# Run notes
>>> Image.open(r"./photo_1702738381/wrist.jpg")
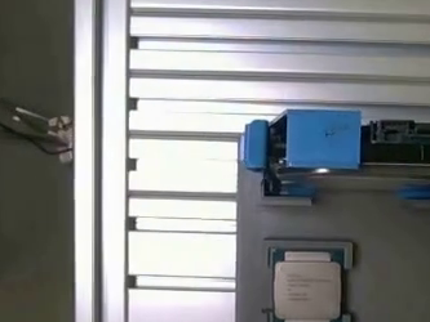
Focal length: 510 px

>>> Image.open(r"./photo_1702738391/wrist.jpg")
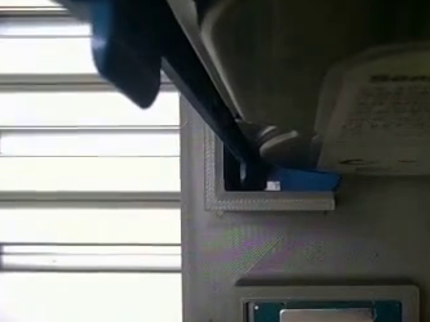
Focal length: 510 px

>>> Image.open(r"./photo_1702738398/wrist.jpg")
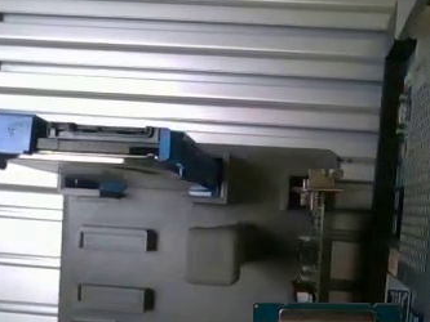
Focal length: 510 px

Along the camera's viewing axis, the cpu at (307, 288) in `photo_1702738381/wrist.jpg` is 31.2cm out.
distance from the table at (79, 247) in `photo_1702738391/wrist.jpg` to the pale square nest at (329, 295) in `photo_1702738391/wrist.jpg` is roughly 8.8cm
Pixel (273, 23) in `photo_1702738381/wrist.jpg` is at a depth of 34.4cm.
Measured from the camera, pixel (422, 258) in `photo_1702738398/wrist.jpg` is 24.9cm away.
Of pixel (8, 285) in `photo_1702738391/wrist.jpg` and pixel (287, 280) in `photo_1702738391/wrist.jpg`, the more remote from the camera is pixel (8, 285) in `photo_1702738391/wrist.jpg`.
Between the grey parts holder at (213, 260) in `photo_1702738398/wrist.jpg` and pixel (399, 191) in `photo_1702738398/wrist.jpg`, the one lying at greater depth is pixel (399, 191) in `photo_1702738398/wrist.jpg`.
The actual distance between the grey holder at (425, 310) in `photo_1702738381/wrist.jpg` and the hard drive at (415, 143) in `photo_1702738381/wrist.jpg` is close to 18.2cm.
